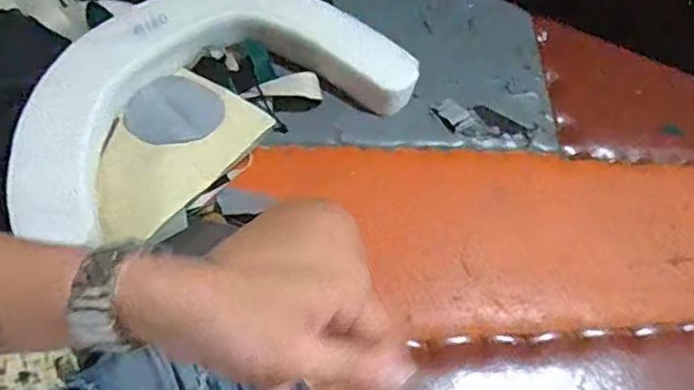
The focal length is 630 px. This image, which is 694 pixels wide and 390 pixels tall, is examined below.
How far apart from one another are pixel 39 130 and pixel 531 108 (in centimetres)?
69.4

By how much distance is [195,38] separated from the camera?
88.2 cm

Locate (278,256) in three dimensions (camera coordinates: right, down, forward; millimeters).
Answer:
(-67, 61, 628)

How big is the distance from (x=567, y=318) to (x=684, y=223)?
238mm

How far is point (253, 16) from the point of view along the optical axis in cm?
89.4

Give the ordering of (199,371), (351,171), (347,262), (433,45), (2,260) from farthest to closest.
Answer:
(433,45) > (351,171) > (347,262) > (199,371) > (2,260)

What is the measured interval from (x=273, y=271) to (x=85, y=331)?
30.6 centimetres

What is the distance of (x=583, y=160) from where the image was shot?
3.065 ft

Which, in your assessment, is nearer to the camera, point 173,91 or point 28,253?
point 28,253

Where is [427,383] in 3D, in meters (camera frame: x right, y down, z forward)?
(0.098, 0.227, 0.770)

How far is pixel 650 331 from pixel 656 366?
4.4cm

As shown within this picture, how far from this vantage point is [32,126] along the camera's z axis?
809 millimetres

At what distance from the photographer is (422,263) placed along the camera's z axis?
0.836 meters

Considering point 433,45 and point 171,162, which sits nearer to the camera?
point 171,162

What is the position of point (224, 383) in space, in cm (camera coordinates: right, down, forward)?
(-9.5, 14.7, 50.1)

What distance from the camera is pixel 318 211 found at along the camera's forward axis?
2.055ft

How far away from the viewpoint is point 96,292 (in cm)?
31.7

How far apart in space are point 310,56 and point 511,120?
0.320m

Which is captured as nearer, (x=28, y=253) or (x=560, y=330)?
(x=28, y=253)

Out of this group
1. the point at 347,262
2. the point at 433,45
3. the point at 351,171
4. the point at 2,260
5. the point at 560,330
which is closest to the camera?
the point at 2,260

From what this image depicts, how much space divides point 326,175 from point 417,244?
16.6cm

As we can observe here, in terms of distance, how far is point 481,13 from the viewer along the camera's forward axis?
41.33 inches

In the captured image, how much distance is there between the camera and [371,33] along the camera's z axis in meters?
0.912
